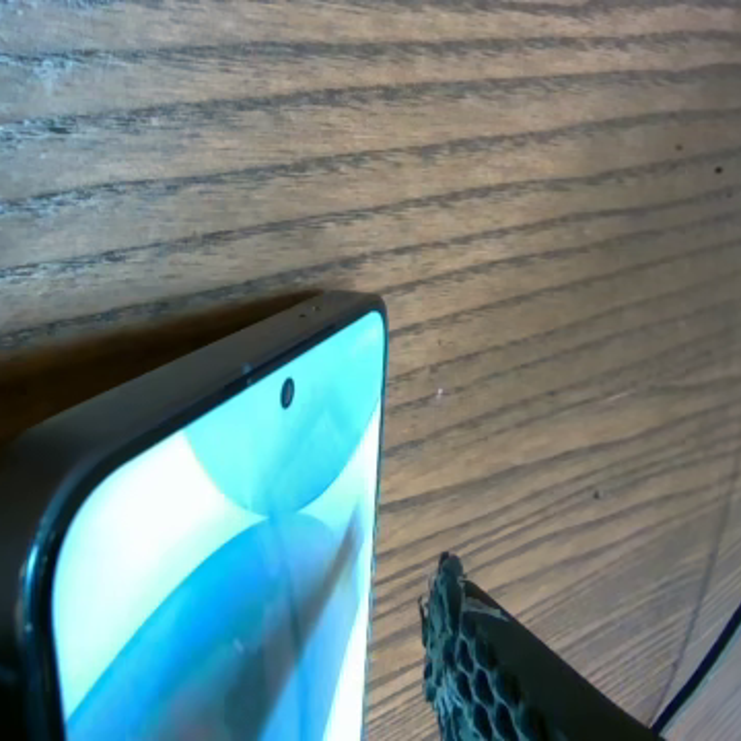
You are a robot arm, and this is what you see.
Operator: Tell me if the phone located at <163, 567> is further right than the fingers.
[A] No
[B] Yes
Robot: [A] No
